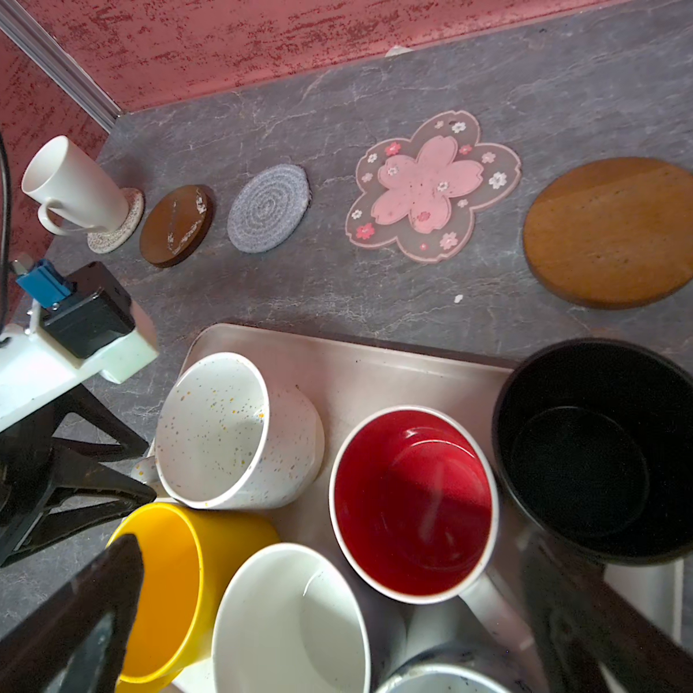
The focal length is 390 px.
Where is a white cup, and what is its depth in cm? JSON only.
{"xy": [64, 179], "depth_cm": 46.7}
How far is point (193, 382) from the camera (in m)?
0.275
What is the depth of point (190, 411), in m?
0.283
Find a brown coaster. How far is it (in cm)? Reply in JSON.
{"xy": [623, 224], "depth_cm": 26.4}
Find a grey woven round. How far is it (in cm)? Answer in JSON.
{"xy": [272, 200], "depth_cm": 43.4}
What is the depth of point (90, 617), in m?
0.077
